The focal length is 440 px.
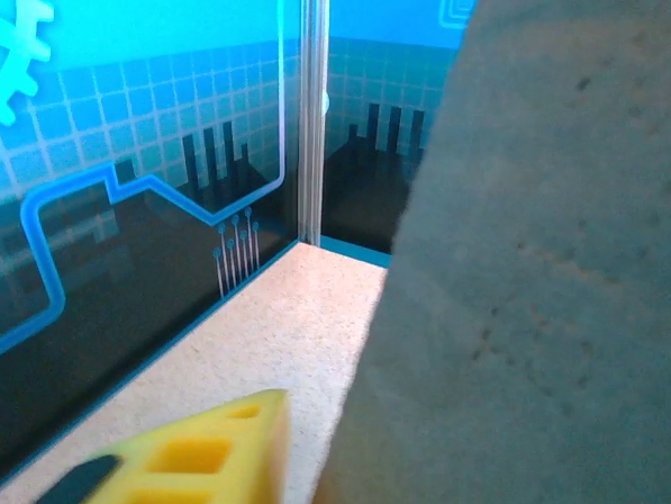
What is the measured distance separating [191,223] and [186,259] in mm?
57

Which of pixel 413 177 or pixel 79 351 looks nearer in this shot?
pixel 79 351

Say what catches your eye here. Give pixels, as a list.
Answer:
- cardboard (532, 297)

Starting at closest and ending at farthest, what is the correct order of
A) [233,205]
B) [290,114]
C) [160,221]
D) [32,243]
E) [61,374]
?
[32,243] < [61,374] < [160,221] < [233,205] < [290,114]

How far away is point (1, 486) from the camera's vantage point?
474 mm

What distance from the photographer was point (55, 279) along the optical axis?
486mm

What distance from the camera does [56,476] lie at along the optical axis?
483 mm

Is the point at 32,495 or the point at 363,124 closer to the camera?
the point at 32,495

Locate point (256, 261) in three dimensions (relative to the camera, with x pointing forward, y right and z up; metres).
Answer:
(0.862, -0.155, -0.019)

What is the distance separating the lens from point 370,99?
808mm

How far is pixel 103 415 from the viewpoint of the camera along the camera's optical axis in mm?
554

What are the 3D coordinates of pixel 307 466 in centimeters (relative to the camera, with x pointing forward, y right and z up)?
(51.2, -3.3, -25.2)

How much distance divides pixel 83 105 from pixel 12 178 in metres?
0.106

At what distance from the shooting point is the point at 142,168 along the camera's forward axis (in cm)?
55.5

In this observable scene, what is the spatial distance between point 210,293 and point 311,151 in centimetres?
34.8

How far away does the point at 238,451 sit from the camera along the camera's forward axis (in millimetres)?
70

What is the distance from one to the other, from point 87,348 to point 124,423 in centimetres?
10.6

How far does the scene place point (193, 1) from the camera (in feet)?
1.824
